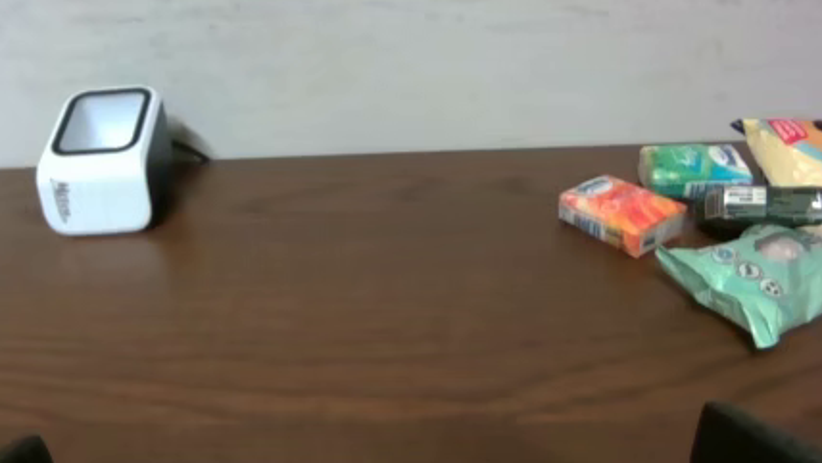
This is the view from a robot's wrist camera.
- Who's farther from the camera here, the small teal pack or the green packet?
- the small teal pack
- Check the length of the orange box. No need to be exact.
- roughly 8 centimeters
